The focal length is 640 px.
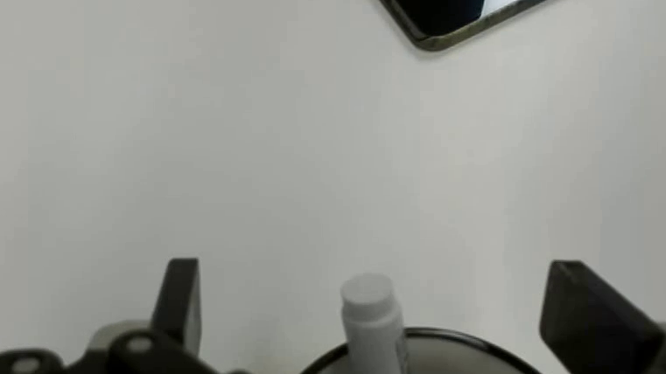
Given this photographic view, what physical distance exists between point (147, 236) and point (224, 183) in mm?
42

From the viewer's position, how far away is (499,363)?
0.589 feet

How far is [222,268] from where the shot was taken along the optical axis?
0.270 m

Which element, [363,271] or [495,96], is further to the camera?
[495,96]

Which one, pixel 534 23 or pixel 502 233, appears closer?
pixel 502 233

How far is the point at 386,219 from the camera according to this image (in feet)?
0.938

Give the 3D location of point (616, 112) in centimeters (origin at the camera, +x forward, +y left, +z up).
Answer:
(31.7, -13.0, 3.4)

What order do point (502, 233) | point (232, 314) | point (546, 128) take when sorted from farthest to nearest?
1. point (546, 128)
2. point (502, 233)
3. point (232, 314)

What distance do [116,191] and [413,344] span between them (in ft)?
0.527

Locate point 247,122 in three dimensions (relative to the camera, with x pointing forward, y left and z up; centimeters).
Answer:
(29.9, 4.0, 3.0)

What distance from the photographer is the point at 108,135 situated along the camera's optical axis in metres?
0.290

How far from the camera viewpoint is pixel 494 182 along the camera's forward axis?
11.72 inches

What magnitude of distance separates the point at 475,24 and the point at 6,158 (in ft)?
0.756

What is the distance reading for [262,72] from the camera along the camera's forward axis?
31.0 centimetres

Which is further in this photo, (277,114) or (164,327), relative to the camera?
(277,114)

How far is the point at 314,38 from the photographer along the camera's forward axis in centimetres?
32.0

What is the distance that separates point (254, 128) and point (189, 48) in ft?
0.181

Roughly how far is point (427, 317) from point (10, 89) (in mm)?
220

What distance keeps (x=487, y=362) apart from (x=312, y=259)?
110 millimetres

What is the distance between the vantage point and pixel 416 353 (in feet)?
0.595

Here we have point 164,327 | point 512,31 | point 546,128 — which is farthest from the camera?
point 512,31

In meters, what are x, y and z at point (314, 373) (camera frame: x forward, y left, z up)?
(0.174, 0.005, -0.051)

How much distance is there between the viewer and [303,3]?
327 millimetres
